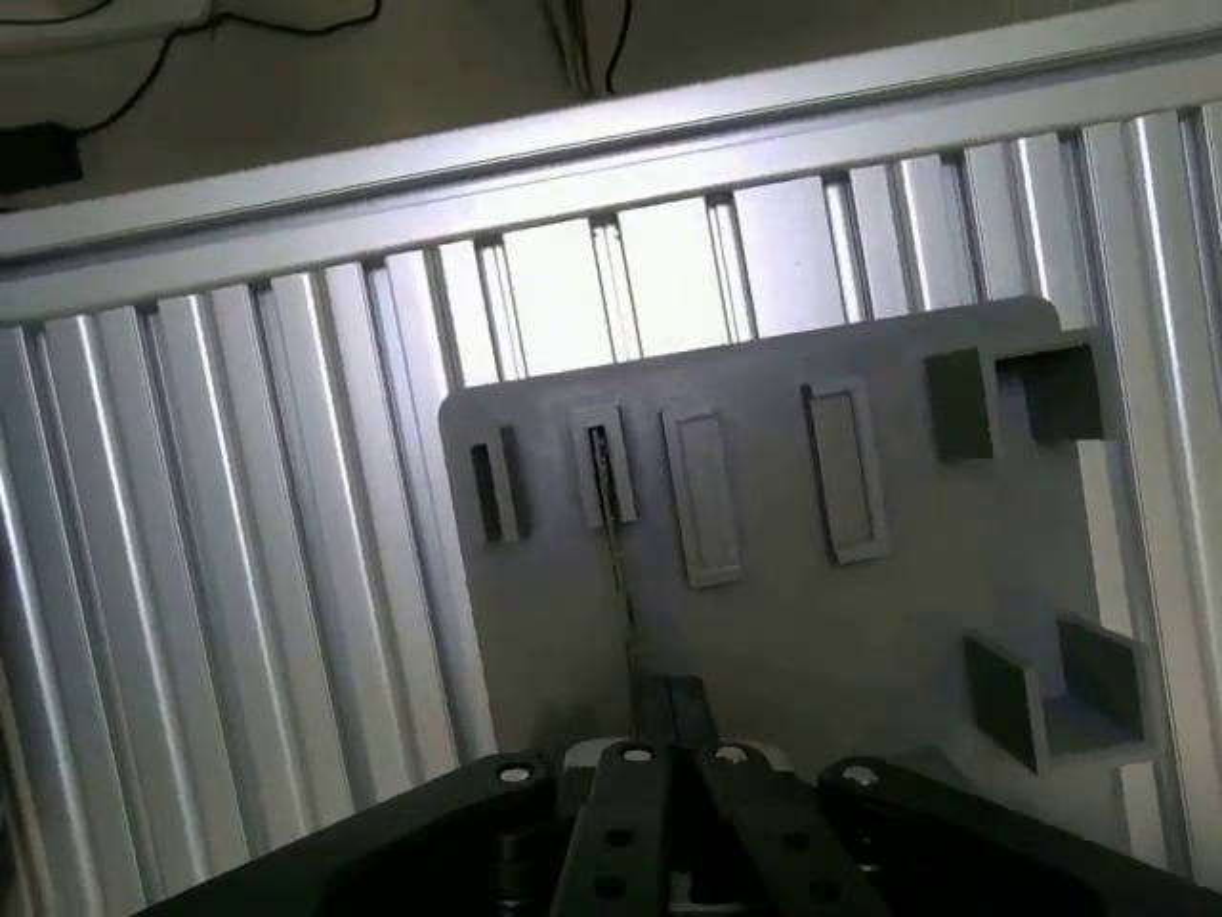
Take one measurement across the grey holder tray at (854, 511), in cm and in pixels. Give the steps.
True size ≈ 20.6 cm
Opposite edges: (482, 647), (1092, 569)
Apparent size = √((1092 − 482)² + (647 − 569)²) = 615 px
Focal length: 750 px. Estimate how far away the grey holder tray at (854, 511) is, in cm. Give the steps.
Depth = focal length × true size ÷ apparent size = 750 × 20.6 ÷ 615 = 25.1 cm
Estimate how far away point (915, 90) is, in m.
0.26
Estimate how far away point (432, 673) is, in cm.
25.9
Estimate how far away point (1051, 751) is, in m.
0.22
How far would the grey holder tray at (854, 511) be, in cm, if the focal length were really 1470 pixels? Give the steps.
Depth = focal length × true size ÷ apparent size = 1470 × 20.6 ÷ 615 = 49.2 cm
